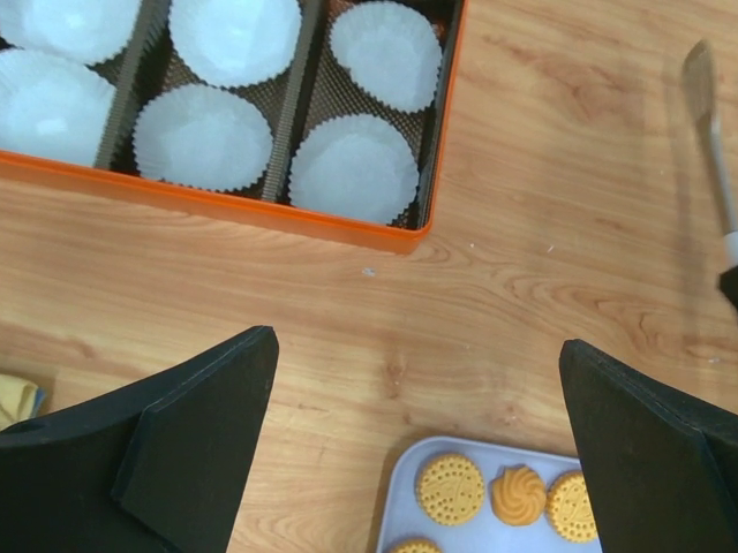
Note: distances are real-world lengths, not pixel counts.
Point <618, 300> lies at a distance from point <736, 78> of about 24 cm.
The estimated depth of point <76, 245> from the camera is 36 cm.
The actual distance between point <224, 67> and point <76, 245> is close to 16 cm.
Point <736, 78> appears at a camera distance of 42 cm.
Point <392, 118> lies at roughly 37 cm from the camera.
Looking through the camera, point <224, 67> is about 37 cm away.
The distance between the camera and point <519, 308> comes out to 38 cm.
